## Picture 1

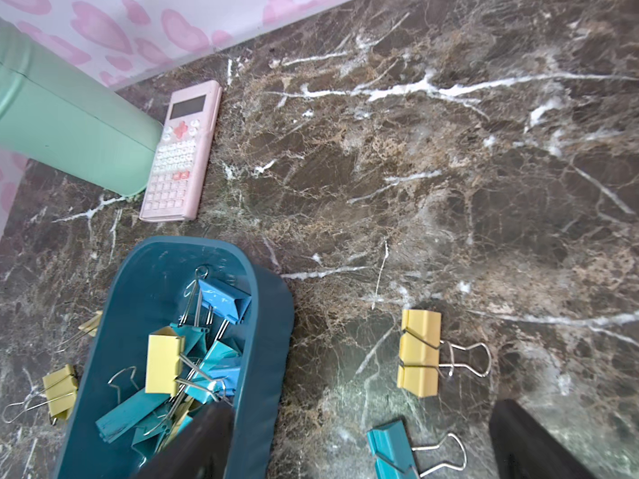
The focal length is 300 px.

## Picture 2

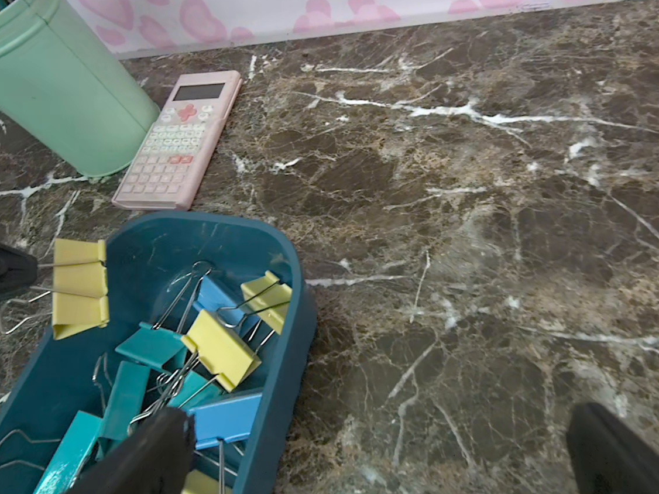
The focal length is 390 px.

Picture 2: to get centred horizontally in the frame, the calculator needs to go right.
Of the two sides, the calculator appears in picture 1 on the left.
